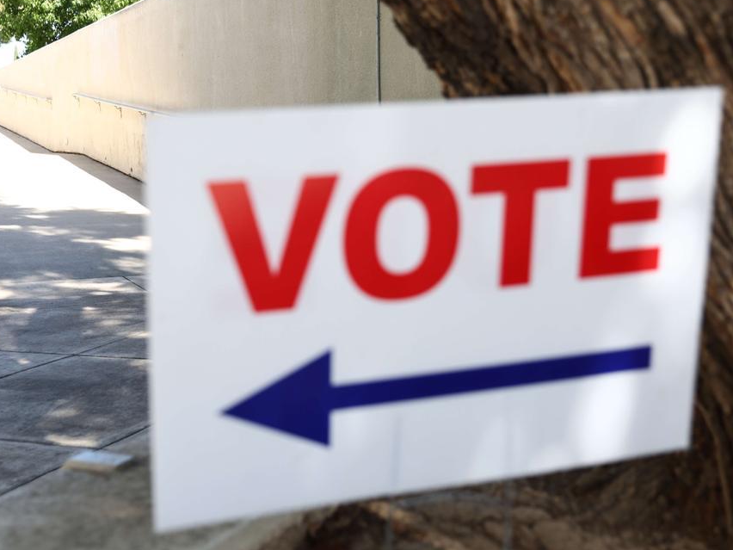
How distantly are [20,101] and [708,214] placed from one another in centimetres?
2683

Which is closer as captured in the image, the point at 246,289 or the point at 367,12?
the point at 246,289

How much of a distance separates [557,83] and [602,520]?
1.21m

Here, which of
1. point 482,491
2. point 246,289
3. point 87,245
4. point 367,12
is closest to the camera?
point 246,289

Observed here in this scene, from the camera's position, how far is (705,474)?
3.05m

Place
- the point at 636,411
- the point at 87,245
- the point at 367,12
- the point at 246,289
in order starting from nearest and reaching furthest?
the point at 246,289 → the point at 636,411 → the point at 367,12 → the point at 87,245

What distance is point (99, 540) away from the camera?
2.66 meters

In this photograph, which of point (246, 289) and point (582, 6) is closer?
point (246, 289)

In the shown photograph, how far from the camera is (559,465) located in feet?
7.65

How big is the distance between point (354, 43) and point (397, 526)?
5128 mm

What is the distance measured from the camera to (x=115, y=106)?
55.4 ft

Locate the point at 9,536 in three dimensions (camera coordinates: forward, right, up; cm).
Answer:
(269, -87, -63)

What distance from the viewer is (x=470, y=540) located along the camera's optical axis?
2926 mm

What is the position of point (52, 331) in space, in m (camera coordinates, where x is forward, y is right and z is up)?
(6.87, -1.95, -0.35)

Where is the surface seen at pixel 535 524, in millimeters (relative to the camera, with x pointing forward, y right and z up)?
(3018, 453, -669)

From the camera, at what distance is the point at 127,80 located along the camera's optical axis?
16.2 meters

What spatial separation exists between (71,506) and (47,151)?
795 inches

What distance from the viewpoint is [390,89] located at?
688cm

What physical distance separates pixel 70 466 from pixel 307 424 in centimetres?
131

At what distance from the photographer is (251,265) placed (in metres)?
1.97

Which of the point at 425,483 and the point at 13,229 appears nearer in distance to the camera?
the point at 425,483

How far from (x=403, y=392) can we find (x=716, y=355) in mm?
984

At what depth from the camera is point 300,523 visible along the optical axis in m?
2.88
